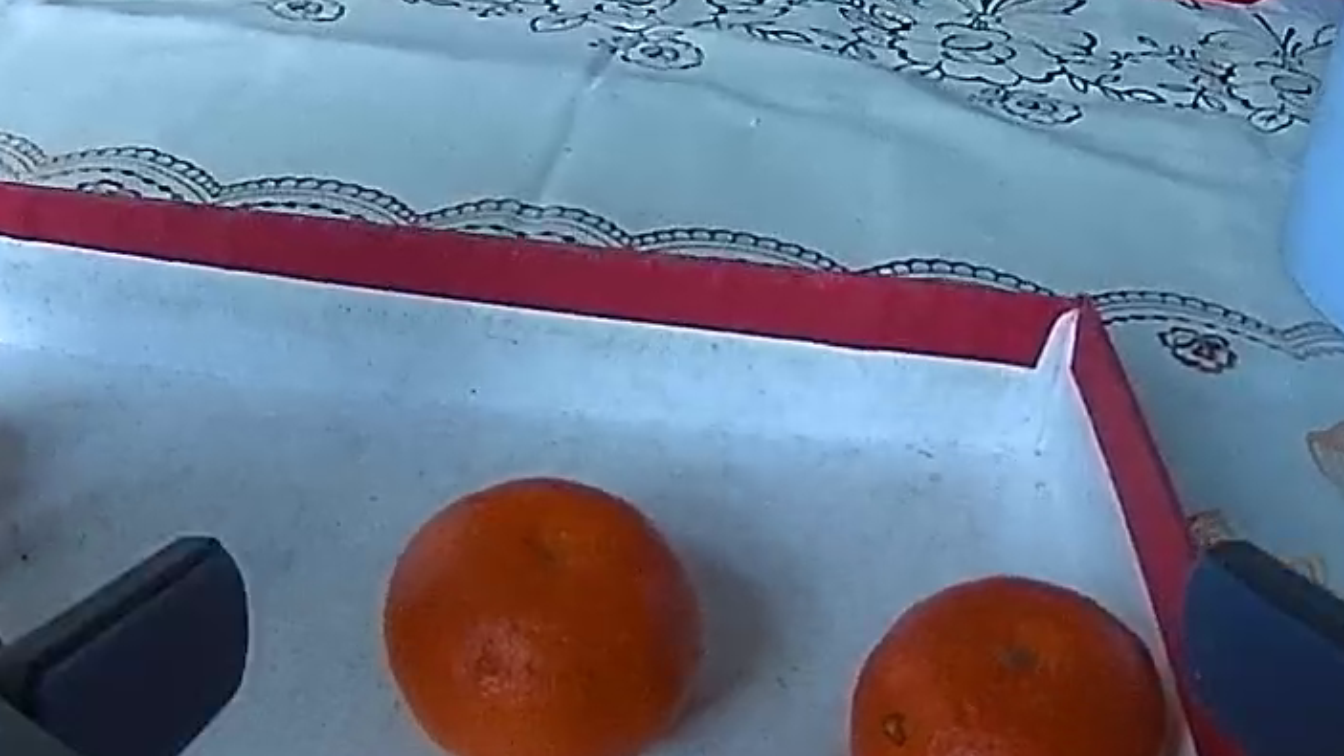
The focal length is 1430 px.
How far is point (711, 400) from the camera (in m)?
0.263
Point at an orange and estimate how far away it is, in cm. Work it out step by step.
Position in the image: (538, 611)
Endpoints: (399, 687), (684, 574)
Size in the image = sqrt((684 - 399)^2 + (687 - 574)^2) = 307 px
True size: about 4.1 cm
Distance = focal length * true size / size in the image = 1430 * 4.1 / 307 = 19.1 cm
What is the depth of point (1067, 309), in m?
0.259
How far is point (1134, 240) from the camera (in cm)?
36.3
